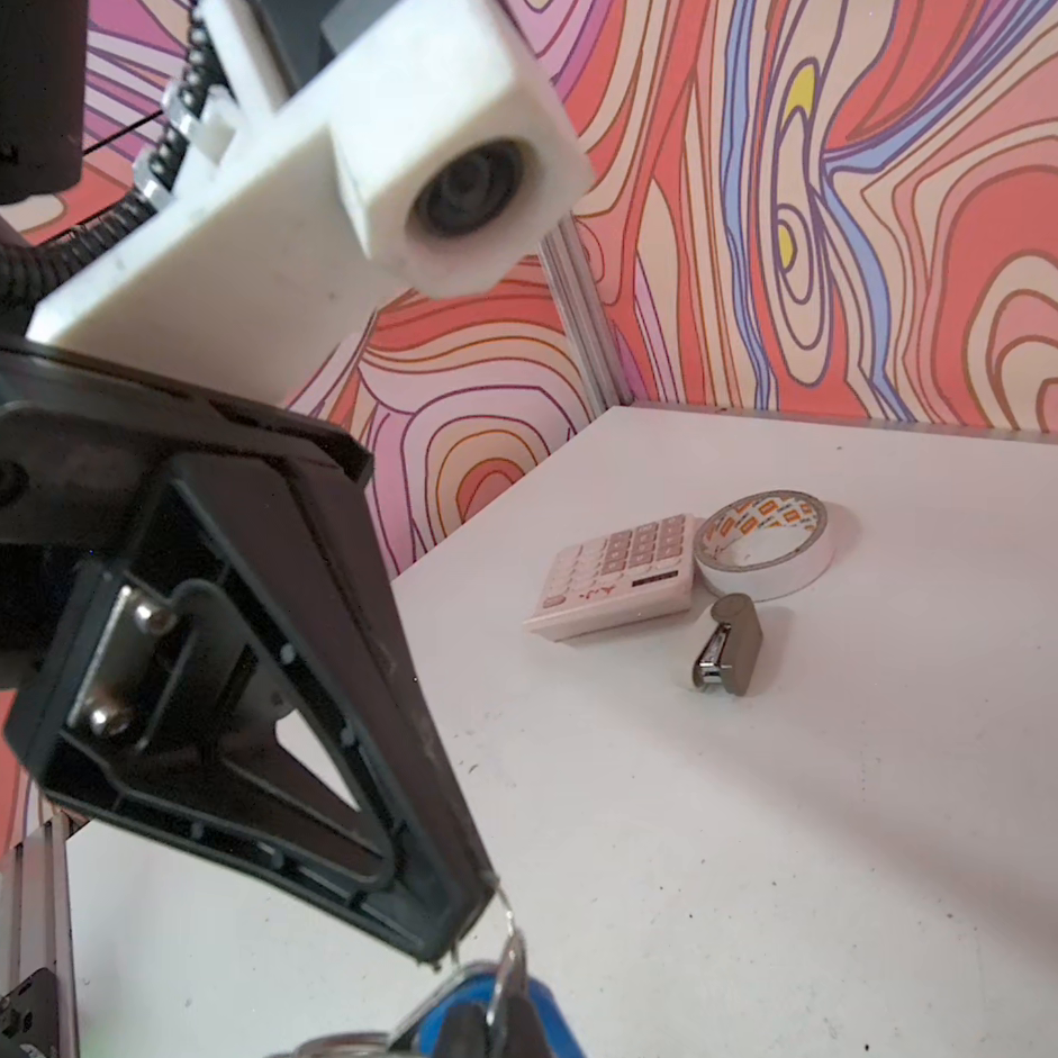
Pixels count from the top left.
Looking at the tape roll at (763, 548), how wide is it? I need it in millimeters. 87 mm
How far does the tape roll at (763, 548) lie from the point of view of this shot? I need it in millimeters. 515 mm
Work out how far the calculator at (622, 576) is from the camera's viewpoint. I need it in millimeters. 558 mm
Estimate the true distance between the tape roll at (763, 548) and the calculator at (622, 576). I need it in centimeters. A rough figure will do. 10 cm
